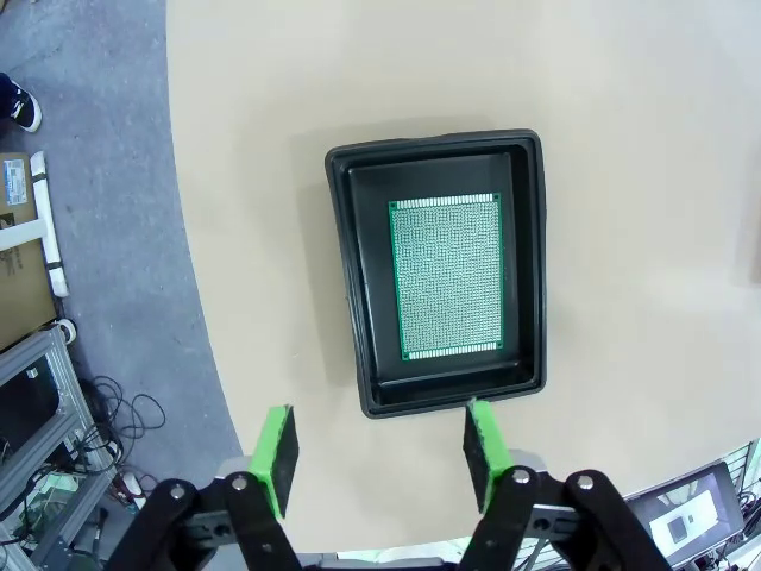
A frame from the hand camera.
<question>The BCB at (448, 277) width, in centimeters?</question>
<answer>8.0</answer>
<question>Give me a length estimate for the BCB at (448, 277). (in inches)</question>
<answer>4.7</answer>
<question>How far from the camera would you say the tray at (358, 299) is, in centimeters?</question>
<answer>28.3</answer>
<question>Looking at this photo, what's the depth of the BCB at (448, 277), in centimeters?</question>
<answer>30.4</answer>
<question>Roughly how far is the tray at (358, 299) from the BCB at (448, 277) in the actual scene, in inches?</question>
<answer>2.7</answer>
